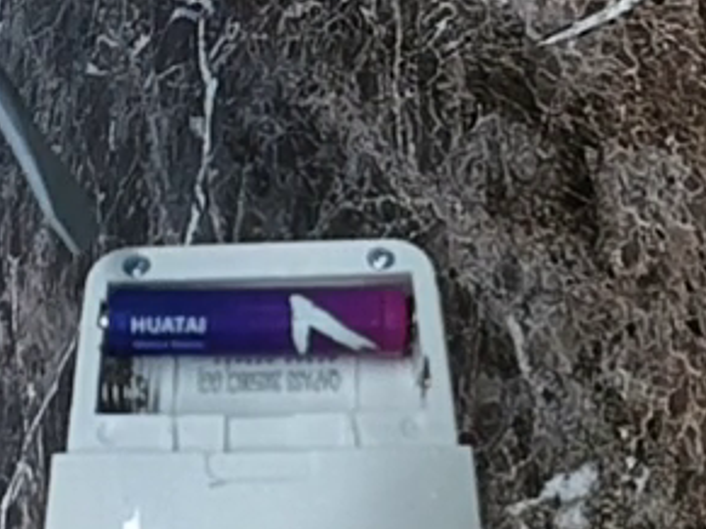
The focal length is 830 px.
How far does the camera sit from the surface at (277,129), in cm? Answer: 30.6 centimeters
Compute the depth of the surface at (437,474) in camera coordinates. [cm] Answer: 10.1 centimeters
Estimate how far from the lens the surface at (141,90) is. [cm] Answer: 37.5 centimeters
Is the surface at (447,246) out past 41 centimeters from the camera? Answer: No
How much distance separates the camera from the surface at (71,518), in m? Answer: 0.095 meters
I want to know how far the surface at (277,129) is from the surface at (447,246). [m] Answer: 0.093 meters
